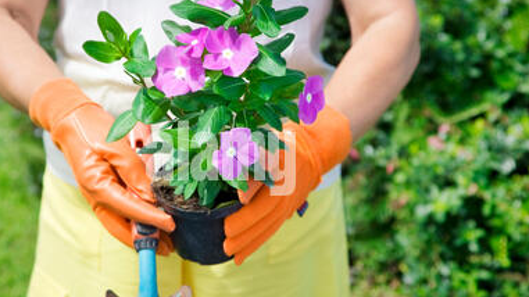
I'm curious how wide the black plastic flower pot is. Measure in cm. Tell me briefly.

I'd estimate 10 centimeters.

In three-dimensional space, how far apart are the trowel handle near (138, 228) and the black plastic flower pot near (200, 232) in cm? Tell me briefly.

Approximately 8 centimeters.

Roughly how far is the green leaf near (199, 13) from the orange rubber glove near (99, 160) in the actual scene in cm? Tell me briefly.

I'd say 26 centimeters.

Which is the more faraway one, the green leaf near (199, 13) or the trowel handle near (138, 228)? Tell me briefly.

The trowel handle is deeper.

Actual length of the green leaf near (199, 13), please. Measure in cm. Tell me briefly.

Roughly 6 centimeters at its longest.

